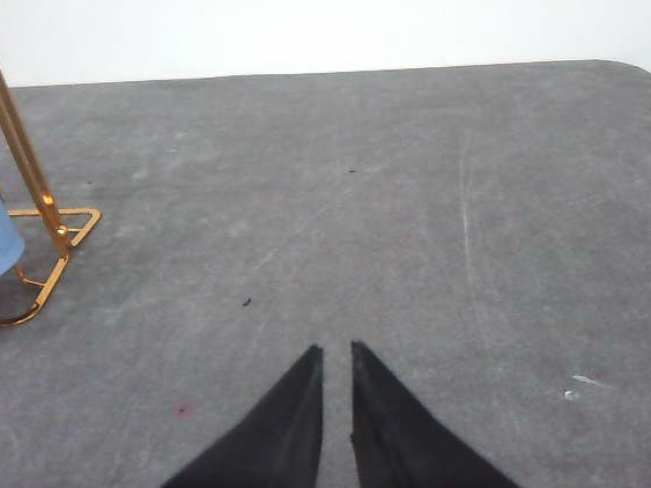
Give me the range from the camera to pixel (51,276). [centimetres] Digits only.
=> 33.3
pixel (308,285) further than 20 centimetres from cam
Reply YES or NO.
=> YES
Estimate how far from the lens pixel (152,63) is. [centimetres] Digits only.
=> 66.2
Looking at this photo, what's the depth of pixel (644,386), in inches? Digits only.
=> 9.7
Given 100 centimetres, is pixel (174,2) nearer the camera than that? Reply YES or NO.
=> YES
